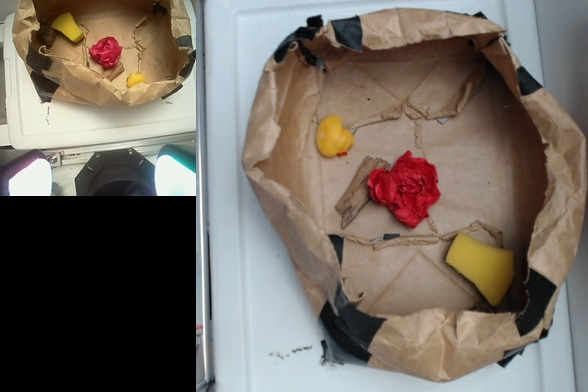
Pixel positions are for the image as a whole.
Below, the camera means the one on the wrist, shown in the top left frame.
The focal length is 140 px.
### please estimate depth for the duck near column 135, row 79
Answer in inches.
roughly 10.4 inches

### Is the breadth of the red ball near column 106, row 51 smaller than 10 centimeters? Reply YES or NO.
YES

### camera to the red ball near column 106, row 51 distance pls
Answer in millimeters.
roughly 247 millimeters

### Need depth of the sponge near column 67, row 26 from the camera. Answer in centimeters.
roughly 26.3 centimeters

